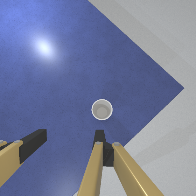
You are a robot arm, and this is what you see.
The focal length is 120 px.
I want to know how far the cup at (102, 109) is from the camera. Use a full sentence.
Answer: From the lens, the cup at (102, 109) is about 0.515m away.
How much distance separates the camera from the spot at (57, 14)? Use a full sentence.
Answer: Looking through the camera, the spot at (57, 14) is about 0.627m away.
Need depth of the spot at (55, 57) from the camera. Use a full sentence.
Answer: The range from the camera to the spot at (55, 57) is 0.576m.
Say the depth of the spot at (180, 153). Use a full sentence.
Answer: From the lens, the spot at (180, 153) is about 1.131m away.
